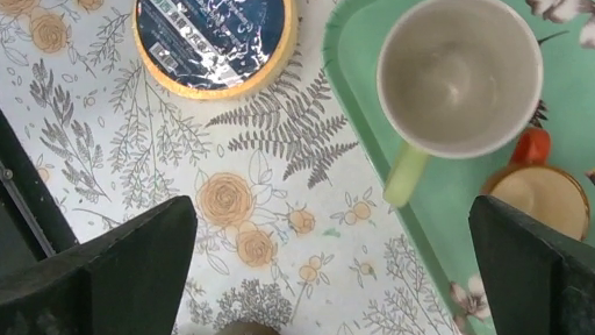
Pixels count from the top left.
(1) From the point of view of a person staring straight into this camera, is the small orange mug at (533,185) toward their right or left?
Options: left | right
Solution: left
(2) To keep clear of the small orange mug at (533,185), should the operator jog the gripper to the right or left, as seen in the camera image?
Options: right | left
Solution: left
